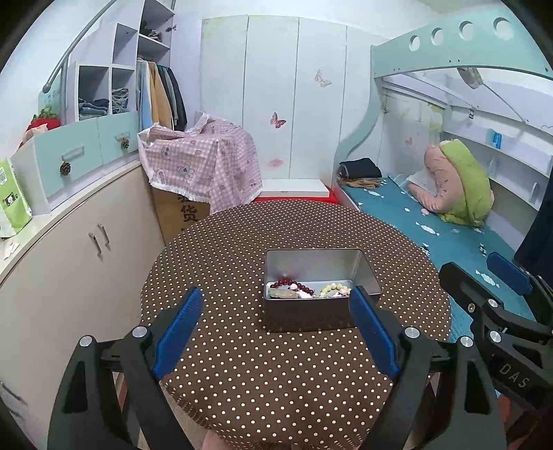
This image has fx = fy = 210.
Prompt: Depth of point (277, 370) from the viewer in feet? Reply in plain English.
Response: Somewhere near 0.7 ft.

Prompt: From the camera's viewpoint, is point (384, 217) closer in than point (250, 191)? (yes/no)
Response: yes

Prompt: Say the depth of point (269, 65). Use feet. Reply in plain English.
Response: About 4.3 ft.

